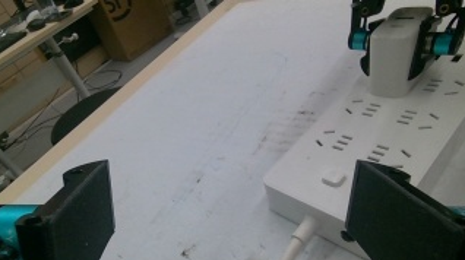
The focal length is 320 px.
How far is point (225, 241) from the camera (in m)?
0.238
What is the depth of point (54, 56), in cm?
173.4
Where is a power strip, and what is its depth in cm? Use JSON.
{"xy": [405, 132], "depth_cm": 21.8}
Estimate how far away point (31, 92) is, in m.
1.727
